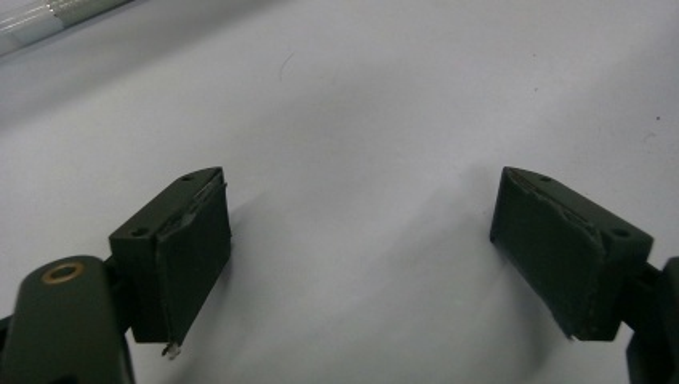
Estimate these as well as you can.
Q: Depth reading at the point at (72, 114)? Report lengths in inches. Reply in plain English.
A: Somewhere near 4.9 inches.
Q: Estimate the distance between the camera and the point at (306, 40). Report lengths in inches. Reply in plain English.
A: Maybe 5.5 inches.
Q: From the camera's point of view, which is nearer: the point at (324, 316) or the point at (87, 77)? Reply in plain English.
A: The point at (324, 316), it seems.
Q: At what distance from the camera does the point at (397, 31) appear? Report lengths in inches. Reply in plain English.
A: 5.7 inches.
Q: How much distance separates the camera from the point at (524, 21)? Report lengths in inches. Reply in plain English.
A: The camera is 5.8 inches from the point at (524, 21).
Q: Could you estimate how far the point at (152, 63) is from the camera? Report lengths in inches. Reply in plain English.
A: That's 5.3 inches.
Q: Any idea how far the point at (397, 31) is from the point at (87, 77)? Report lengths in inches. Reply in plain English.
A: About 4.9 inches apart.
